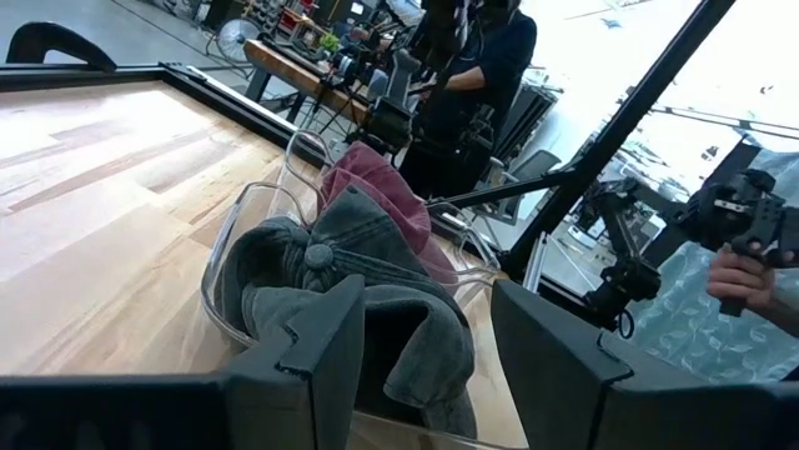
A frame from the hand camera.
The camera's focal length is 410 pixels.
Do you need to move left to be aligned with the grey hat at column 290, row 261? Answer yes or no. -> Yes
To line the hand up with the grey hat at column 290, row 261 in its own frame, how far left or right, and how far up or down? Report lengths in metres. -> 0.085 left, 0.057 down
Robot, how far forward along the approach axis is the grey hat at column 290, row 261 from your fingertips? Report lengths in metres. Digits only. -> 0.148
